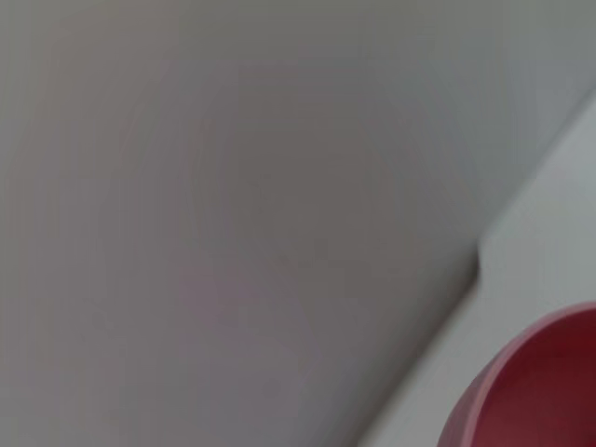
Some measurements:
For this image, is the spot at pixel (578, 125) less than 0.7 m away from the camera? yes
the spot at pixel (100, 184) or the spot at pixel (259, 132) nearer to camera the spot at pixel (100, 184)
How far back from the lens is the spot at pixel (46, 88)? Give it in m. about 0.238 m
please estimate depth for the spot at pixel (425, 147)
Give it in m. about 0.419 m
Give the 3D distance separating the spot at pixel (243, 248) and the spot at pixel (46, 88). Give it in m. about 0.136 m
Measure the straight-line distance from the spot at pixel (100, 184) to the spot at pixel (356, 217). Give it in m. about 0.182 m
